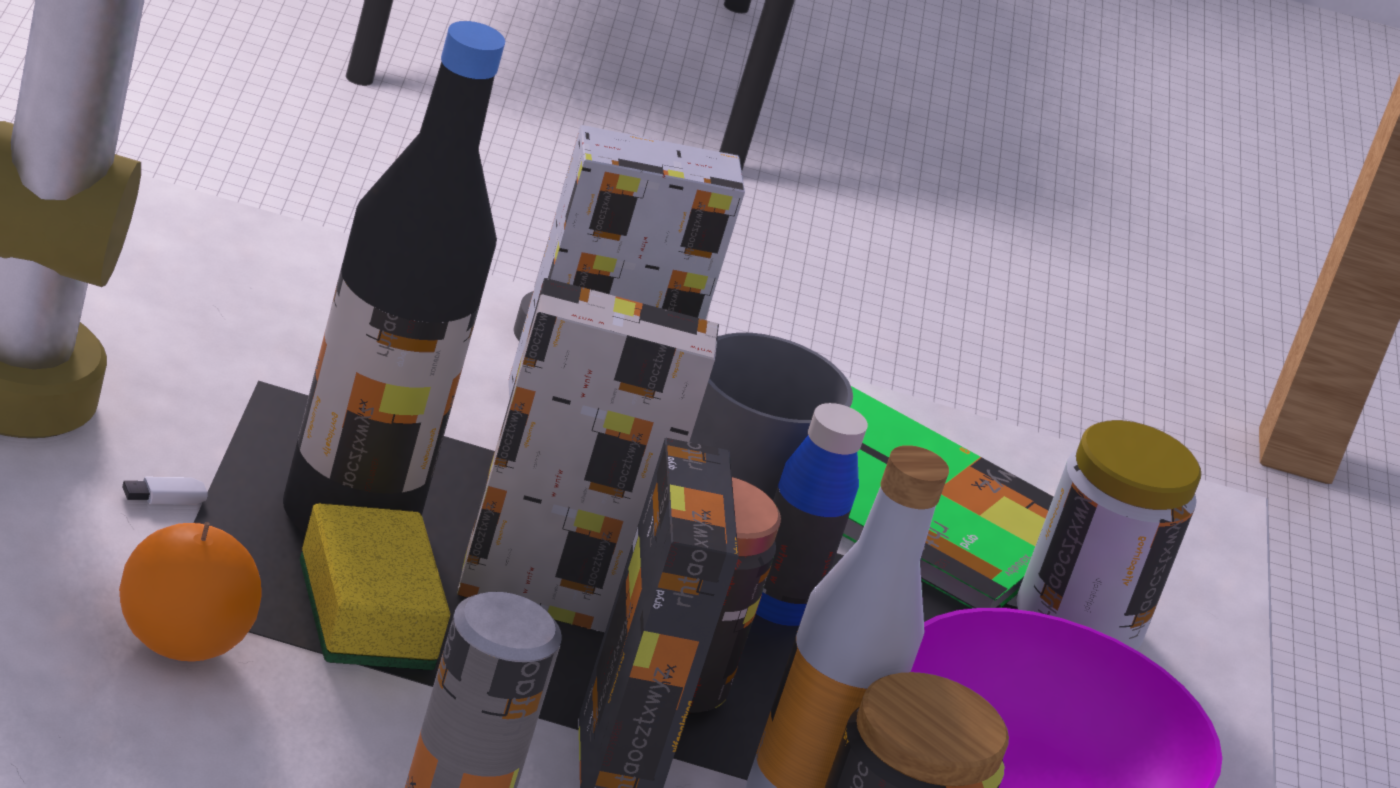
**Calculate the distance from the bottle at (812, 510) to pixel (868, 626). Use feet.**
0.7

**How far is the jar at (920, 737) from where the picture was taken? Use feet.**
6.5

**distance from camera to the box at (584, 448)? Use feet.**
7.0

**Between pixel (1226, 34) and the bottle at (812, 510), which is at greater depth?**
pixel (1226, 34)

